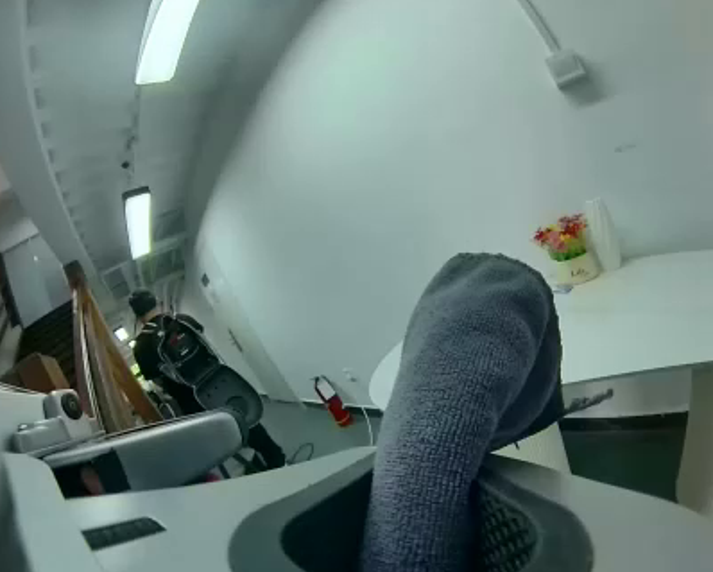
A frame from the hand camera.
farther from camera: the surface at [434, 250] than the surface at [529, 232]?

yes

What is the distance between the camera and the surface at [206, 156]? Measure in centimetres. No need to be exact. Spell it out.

two hundred fourteen centimetres

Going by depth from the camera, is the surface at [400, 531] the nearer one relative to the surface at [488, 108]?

yes

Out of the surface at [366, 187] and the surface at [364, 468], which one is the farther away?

the surface at [366, 187]

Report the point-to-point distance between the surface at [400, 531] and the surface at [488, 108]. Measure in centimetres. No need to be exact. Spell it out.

ninety-eight centimetres

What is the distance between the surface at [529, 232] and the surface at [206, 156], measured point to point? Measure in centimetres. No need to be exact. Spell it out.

two hundred forty-four centimetres

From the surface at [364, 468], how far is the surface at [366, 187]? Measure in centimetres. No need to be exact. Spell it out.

one hundred nineteen centimetres

